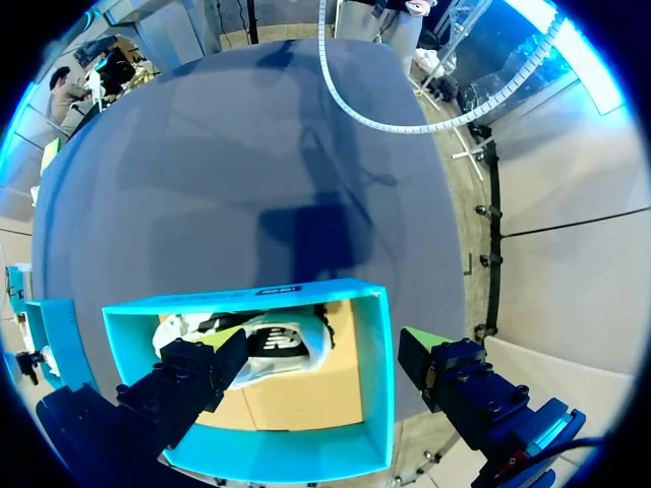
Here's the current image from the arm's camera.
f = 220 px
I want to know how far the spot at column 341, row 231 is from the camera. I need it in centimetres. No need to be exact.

about 35 cm

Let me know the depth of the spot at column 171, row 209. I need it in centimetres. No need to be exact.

about 32 cm

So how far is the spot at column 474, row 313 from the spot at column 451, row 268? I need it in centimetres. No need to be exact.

about 124 cm

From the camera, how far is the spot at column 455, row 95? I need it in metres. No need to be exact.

about 1.24 m

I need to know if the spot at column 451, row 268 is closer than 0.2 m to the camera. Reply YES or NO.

NO

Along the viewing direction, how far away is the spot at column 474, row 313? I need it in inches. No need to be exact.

about 47 in

